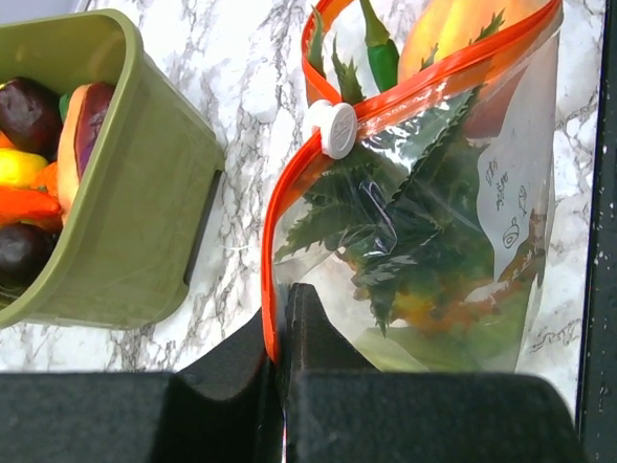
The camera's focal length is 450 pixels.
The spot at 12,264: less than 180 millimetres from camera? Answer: No.
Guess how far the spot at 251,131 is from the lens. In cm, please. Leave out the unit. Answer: 50.2
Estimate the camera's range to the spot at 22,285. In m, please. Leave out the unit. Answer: 0.447
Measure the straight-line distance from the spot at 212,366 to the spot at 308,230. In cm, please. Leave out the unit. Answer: 5.1
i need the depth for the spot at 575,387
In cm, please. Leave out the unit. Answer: 31.2
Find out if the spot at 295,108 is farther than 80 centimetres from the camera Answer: No.
